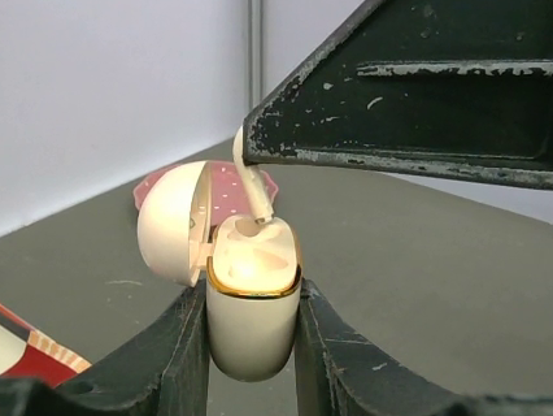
Input: Depth comparison between the surface at column 207, row 250 and the surface at column 4, row 98: which is farther?
Output: The surface at column 4, row 98 is further.
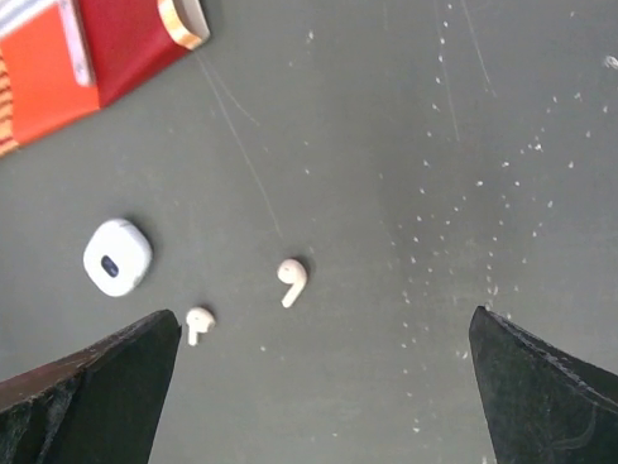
Input: Depth comparison between the surface at column 142, row 378 and the surface at column 343, row 164: which is farther?
Output: The surface at column 343, row 164 is further.
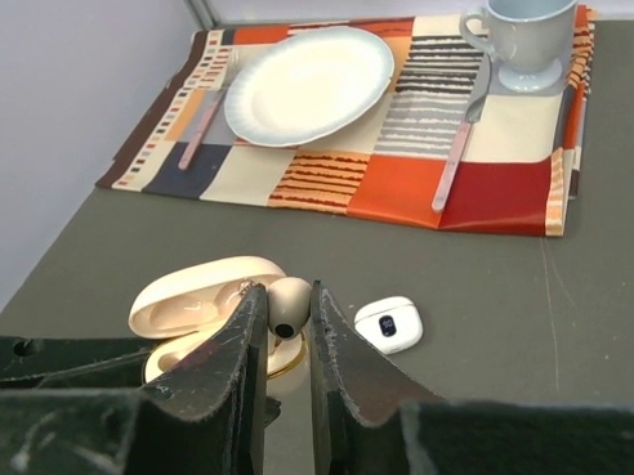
Input: Depth comparison between the surface at column 540, row 165 and the surface at column 378, row 128: which is farther?
Output: The surface at column 378, row 128 is further.
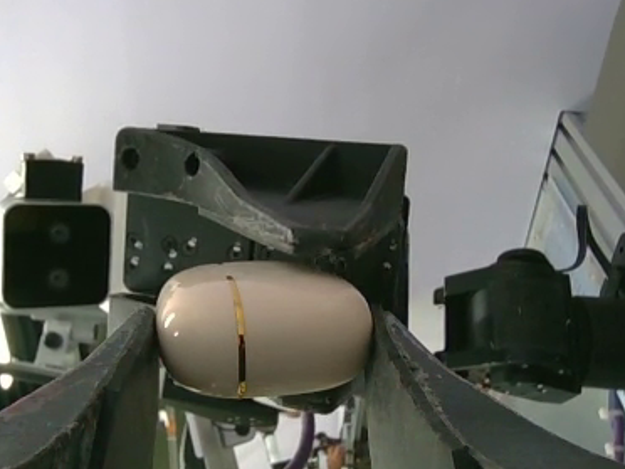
Input: Depth comparison between the surface at column 499, row 167 and the surface at column 494, row 446: which is farther?
Output: The surface at column 499, row 167 is further.
